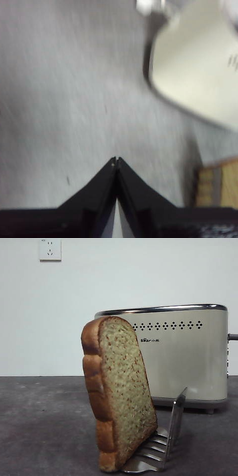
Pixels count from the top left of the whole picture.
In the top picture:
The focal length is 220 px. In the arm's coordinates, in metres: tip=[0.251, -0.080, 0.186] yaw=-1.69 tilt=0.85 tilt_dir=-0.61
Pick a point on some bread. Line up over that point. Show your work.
Bread: pixel (234, 186)
Going straight down, the gripper lands at: (48, 191)
Offset right in the picture ~ 0.245 m
Offset up in the picture ~ 0.008 m
Picture right, in the arm's axes = (cos(yaw), sin(yaw)) = (cos(-1.69), sin(-1.69)) = (-0.119, -0.993)
Picture up, in the arm's axes = (-sin(yaw), cos(yaw)) = (0.993, -0.119)
Move = offset right * picture right + offset up * picture up = 0.245 * (-0.119, -0.993) + 0.008 * (0.993, -0.119) = (-0.021, -0.244) m
New position = tip + move = (0.251, -0.080) + (-0.021, -0.244) = (0.230, -0.324) m
Distance to move = sqrt((-0.021)**2 + (-0.244)**2) = 0.245 m
Lined up before moving (within 0.02 m)? 0.245 >= 0.02, so no
